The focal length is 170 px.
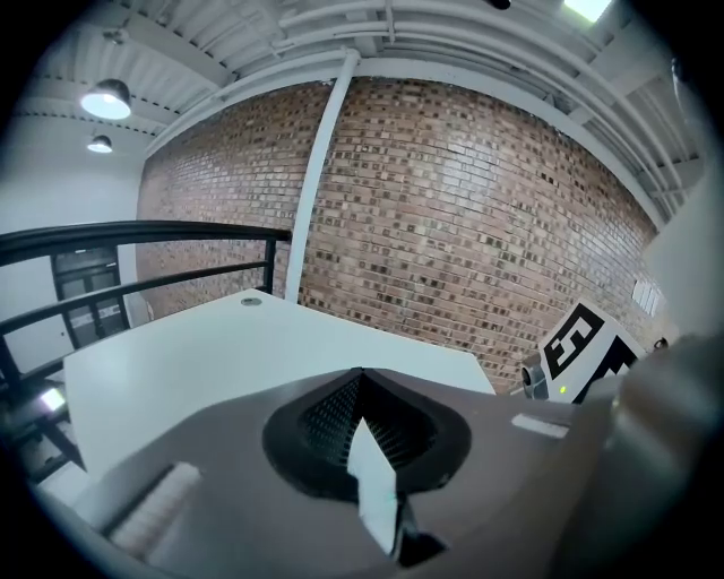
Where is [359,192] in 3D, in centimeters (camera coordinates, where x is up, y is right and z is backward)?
(61.0, -0.4, -104.0)

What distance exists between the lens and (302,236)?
1027 millimetres

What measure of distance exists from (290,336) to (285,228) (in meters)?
1.073

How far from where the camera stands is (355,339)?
437 millimetres

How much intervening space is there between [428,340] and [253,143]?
220.8 cm

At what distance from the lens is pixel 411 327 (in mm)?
1142

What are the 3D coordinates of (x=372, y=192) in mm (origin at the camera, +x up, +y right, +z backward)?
(600, 84, -1021)

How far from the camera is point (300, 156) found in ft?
3.510

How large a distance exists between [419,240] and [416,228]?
2.85 inches

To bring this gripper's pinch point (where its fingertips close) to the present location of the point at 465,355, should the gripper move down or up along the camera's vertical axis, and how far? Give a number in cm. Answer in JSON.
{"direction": "down", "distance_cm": 16.0}

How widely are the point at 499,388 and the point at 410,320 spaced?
3.371ft

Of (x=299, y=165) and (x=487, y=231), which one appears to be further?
(x=299, y=165)

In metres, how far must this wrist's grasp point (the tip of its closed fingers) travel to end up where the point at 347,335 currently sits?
0.352

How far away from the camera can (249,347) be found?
0.308m

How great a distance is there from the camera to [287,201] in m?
1.164

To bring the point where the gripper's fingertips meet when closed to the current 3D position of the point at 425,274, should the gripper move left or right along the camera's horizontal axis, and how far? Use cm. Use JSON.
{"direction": "right", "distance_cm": 41.5}

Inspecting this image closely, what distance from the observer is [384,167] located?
0.971m

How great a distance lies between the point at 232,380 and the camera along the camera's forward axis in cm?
22.4

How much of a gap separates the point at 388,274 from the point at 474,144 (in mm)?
1065

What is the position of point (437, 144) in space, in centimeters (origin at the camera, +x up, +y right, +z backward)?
(91.4, 49.9, -86.0)

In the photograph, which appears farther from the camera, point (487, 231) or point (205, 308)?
point (487, 231)

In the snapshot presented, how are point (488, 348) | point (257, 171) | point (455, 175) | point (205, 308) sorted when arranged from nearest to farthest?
point (205, 308)
point (455, 175)
point (488, 348)
point (257, 171)

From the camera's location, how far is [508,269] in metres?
0.911

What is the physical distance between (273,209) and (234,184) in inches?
23.06

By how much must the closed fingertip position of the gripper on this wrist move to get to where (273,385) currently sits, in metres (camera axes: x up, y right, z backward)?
(-0.113, -0.153, -0.135)

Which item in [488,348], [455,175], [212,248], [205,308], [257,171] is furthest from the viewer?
[212,248]

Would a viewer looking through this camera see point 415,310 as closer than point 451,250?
No
